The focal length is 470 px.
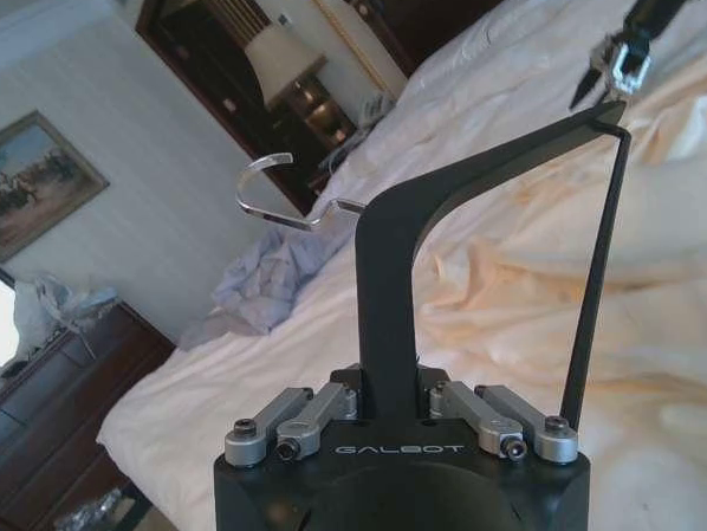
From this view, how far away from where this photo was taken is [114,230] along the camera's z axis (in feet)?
10.348

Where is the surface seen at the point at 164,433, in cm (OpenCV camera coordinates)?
(-36.2, 32.2, 89.0)

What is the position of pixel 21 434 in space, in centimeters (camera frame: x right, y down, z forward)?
(-164.0, 83.7, 229.7)

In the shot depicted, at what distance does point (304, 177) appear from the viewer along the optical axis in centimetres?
387.5

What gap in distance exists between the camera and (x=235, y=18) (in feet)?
9.210

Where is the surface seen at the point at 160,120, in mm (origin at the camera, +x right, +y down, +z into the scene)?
(-1425, -1073, 3455)

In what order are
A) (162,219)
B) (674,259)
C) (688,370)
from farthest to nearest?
(162,219) > (674,259) > (688,370)

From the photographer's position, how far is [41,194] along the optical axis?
9.677 ft

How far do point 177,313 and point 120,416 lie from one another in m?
2.202

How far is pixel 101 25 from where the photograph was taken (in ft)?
10.948

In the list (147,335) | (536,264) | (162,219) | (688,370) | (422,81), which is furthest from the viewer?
(162,219)

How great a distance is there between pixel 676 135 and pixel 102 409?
110.18 inches

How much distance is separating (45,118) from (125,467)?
9.489ft

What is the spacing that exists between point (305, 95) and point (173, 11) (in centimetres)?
155.8

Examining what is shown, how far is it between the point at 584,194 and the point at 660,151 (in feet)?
0.359

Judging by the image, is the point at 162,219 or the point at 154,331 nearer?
the point at 154,331

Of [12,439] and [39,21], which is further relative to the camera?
[39,21]

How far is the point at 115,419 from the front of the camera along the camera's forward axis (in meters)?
1.207

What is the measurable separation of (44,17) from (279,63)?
190.1 cm

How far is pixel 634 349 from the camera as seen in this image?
0.948ft

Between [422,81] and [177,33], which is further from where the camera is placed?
[177,33]

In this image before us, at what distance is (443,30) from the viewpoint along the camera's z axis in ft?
7.080

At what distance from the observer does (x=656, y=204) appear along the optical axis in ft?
1.203
